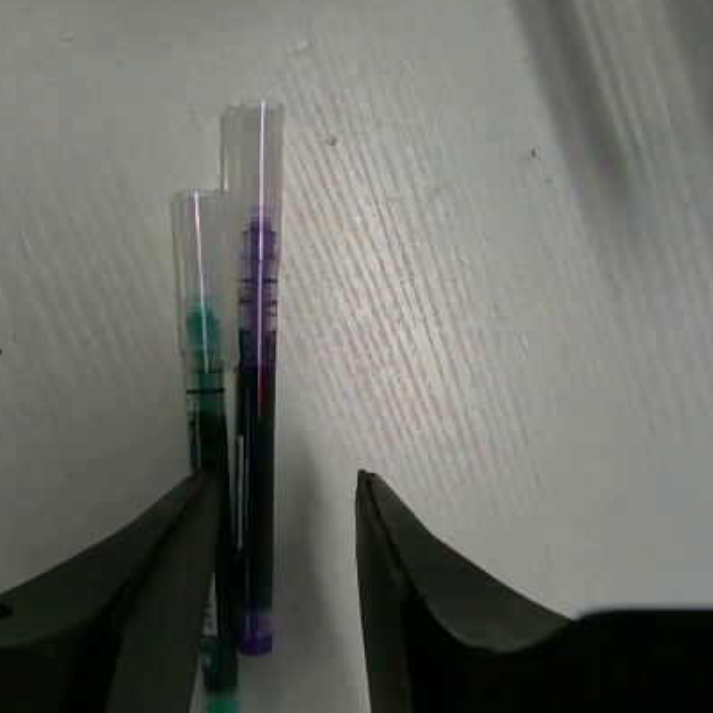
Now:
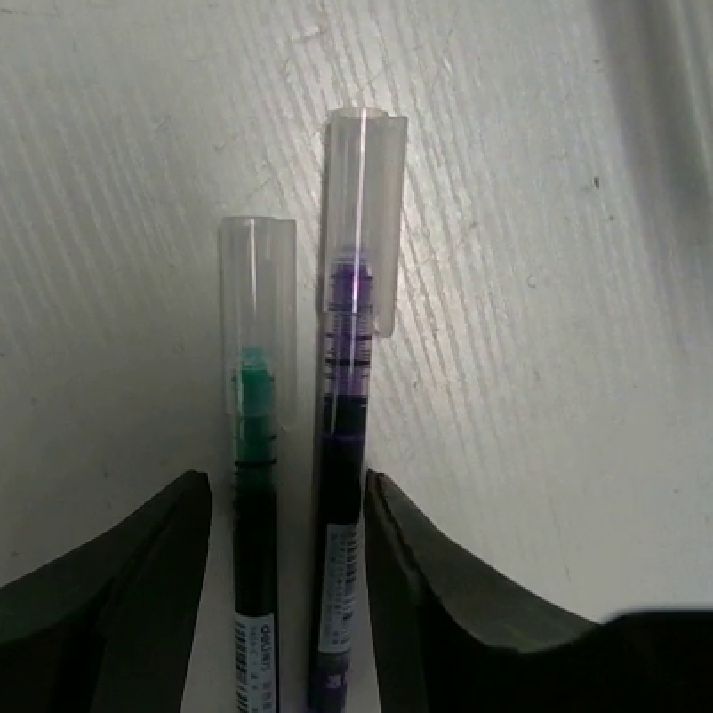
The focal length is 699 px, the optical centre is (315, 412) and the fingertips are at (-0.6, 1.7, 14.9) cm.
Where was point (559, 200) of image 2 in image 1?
[504, 168]
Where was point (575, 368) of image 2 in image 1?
[528, 303]
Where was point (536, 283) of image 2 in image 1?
[490, 234]
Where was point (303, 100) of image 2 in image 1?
[298, 98]
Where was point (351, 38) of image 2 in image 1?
[333, 50]
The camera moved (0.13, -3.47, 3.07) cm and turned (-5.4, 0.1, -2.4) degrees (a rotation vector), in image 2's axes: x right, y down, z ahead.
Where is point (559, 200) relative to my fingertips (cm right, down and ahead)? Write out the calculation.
In image 1: (504, 168)
Lens distortion: small
With the camera's turn undone = (504, 168) rotated by (5.4, -0.1, 2.4) degrees = (522, 100)
Parallax in y = 100 - 200 = -100 px
Pixels from centre = 100 - 412 = -312 px
Depth = (focal length * move down - pixels from centre * move ahead) / parallax = (699 * (-3.47) - (-312) * 3.07) / (-100) = (-2425.53 - (-957.84)) / (-100) = -1467.69 / (-100) = 14.7 cm
Right of the camera = (x - centre x) * depth / focal length = (559 - 315) * 14.7 / 699 = 5.1 cm
Down from the camera = (y - centre y) * depth / focal length = (200 - 412) * 14.7 / 699 = -4.5 cm
From the fingertips = (right, down, depth) - fingertips = (5.1, -4.5, 14.7) - (-0.6, 1.7, 14.9) = (5.7, -6.2, -0.2) cm
Between the fingers? no
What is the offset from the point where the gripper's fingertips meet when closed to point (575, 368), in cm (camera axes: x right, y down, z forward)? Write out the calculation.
In image 1: (528, 303)
Lens distortion: small
With the camera's turn undone = (528, 303) rotated by (5.4, -0.1, 2.4) degrees = (537, 244)
Parallax in y = 244 - 368 = -124 px
Pixels from centre = 244 - 412 = -168 px
Depth = (focal length * move down - pixels from centre * move ahead) / parallax = (699 * (-3.47) - (-168) * 3.07) / (-124) = (-2425.53 - (-515.76)) / (-124) = -1909.77 / (-124) = 15.4 cm
Right of the camera = (x - centre x) * depth / focal length = (575 - 315) * 15.4 / 699 = 5.7 cm
Down from the camera = (y - centre y) * depth / focal length = (368 - 412) * 15.4 / 699 = -1.0 cm
From the fingertips = (right, down, depth) - fingertips = (5.7, -1.0, 15.4) - (-0.6, 1.7, 14.9) = (6.3, -2.7, 0.5) cm
Between the fingers? no
